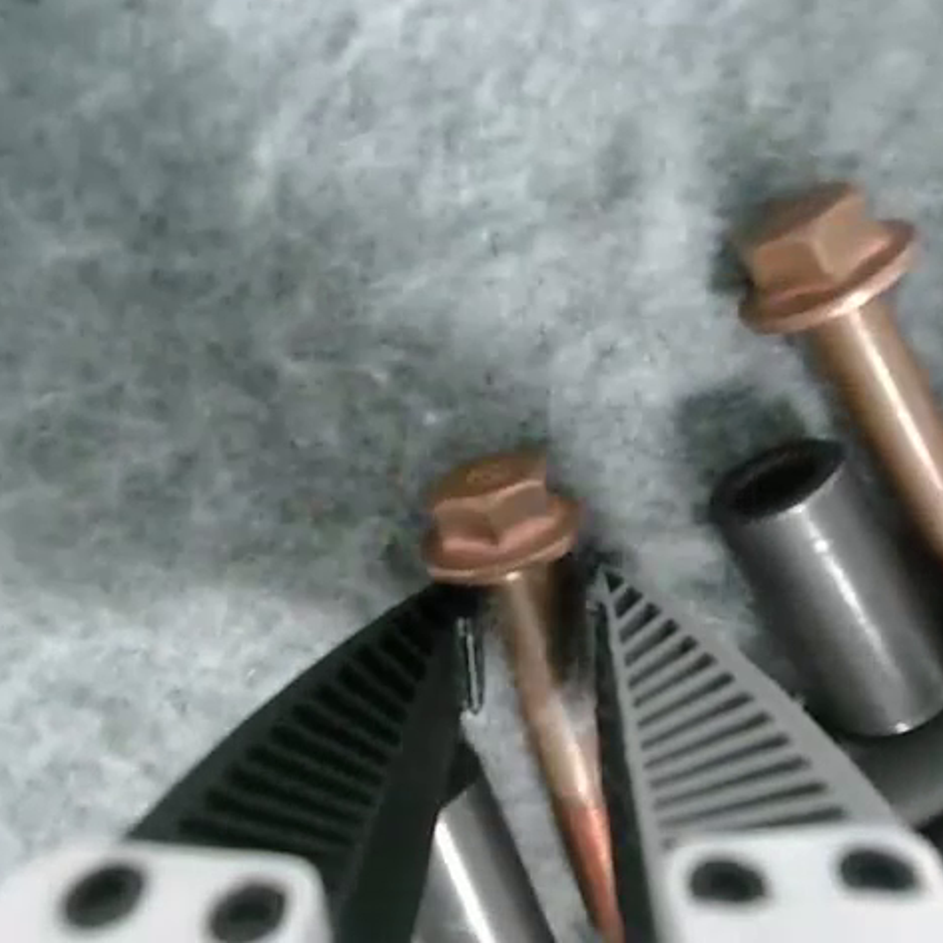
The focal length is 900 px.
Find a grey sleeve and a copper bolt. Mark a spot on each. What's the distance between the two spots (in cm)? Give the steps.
Grey sleeve: pixel (830, 605), depth ≈ 11.2 cm
Copper bolt: pixel (499, 519), depth ≈ 11.1 cm
Offset across the image ≈ 4.3 cm
Depth offset = 11.2 - 11.1 = 0.1 cm
Straight-line distance = √(offset across the image² + depth offset²) = √(4.3² + 0.1²) = 4.3 cm
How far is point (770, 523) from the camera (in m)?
0.110
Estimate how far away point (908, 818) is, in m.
0.119
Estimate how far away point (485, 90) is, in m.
0.108
